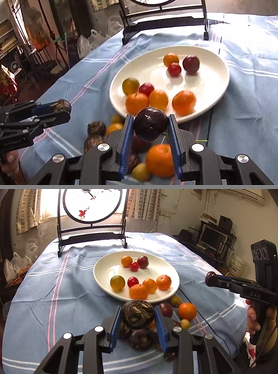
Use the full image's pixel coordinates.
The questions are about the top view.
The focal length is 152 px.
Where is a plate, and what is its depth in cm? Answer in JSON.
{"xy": [214, 65], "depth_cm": 32.1}
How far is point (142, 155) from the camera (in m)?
0.217
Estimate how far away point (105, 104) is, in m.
0.331
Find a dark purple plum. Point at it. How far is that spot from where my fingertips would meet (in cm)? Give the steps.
Where the fingertips would meet: pixel (152, 122), depth ≈ 12.9 cm
Dark purple plum: pixel (150, 124), depth ≈ 11.7 cm
Forward = object depth - fingertip depth = 11.7 - 12.9 = -1.2 cm
Right of the fingertips ≈ -0.2 cm
Down from the fingertips ≈ -0.2 cm
Distance = √(forward² + right² + down²) = √((-1.2)² + (-0.2)² + (-0.2)²) = 1.2 cm
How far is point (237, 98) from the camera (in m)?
0.247
